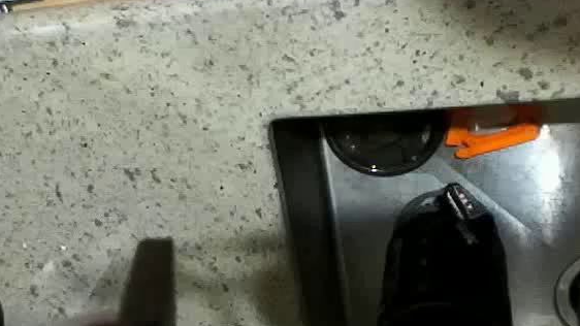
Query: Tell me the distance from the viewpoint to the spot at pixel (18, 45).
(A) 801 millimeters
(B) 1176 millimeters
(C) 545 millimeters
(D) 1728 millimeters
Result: (C) 545 millimeters
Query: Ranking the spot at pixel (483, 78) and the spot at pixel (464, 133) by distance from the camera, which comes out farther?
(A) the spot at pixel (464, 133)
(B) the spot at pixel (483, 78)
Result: (A) the spot at pixel (464, 133)
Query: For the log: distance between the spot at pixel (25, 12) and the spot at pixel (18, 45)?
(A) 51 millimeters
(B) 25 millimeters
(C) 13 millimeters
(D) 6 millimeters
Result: (B) 25 millimeters
